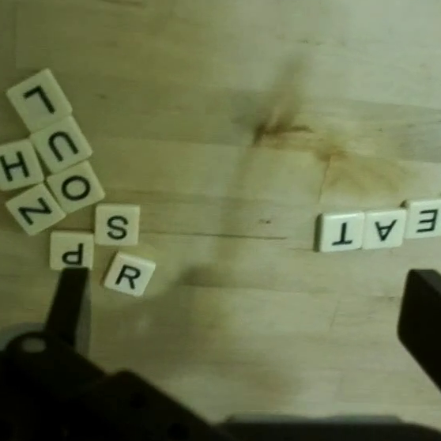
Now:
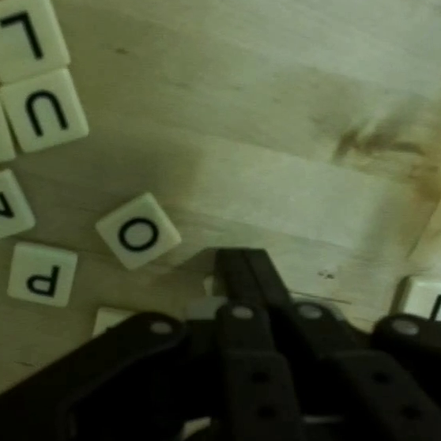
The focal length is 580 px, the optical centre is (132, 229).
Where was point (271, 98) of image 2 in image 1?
[204, 111]
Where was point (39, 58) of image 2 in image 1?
[53, 112]
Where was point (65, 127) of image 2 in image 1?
[76, 152]
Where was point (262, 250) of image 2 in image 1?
[218, 211]
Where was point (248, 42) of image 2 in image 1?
[183, 79]
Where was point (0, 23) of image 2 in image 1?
[24, 96]
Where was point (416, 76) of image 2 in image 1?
[295, 83]
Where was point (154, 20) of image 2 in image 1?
[121, 74]
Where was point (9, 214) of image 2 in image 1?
[48, 212]
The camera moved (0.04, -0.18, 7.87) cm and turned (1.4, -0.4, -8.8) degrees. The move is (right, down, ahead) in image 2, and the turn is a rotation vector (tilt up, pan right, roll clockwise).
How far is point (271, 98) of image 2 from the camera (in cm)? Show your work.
Same point in image 1: (204, 111)
Lens distortion: small
Corrected for the turn = (204, 111) rotated by (-1.4, 0.4, 8.8) degrees = (224, 138)
Disparity in x = 224 − 271 = -47 px
Pixels from centre = 224 − 132 = 92 px
Depth = (focal length × move right − pixels from centre × move ahead) / disparity = (580 × 0.04 − 92 × 7.87) / (-47) = (23.2 − 724.04) / (-47) = -700.84 / (-47) = 14.9 cm
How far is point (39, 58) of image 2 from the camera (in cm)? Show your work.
Same point in image 1: (53, 112)
Lens distortion: small
Corrected for the turn = (53, 112) rotated by (-1.4, 0.4, 8.8) degrees = (75, 116)
Disparity in y = 116 − 58 = 58 px
Pixels from centre = 116 − 229 = -113 px
Depth = (focal length × move down − pixels from centre × move ahead) / disparity = (580 × (-0.18) − (-113) × 7.87) / 58 = (-104.4 − (-889.31)) / 58 = 784.91 / 58 = 13.5 cm
